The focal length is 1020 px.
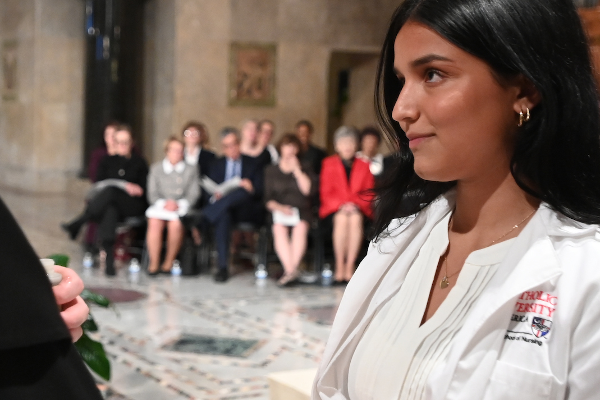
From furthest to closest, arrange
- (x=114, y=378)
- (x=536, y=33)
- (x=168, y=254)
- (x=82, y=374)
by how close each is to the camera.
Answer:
(x=168, y=254), (x=114, y=378), (x=536, y=33), (x=82, y=374)

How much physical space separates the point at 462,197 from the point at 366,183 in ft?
24.1

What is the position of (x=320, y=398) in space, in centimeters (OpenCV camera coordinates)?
(3, 36, 187)

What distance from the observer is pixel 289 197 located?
30.2 ft

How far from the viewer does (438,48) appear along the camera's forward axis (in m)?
1.65

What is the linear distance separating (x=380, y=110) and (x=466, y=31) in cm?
47

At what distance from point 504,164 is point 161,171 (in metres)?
7.96

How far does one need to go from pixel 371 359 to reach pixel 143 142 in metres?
14.1

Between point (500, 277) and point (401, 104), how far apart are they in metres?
0.33

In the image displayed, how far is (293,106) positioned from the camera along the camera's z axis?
15.7 m

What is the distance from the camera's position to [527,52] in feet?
5.27

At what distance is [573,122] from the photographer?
163cm

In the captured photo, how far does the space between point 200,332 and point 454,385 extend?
5.59 metres

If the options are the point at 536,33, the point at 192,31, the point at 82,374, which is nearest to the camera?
the point at 82,374

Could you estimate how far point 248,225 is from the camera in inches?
367

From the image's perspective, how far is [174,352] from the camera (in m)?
6.44

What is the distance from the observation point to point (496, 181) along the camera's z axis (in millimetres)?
1760

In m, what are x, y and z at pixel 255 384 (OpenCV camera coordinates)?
(-0.26, 1.04, 5.79)

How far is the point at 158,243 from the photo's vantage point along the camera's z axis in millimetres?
9320

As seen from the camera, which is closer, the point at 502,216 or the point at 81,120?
the point at 502,216

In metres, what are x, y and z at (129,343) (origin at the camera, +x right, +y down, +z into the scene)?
(-1.12, 0.94, 6.65)

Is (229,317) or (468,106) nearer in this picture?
(468,106)
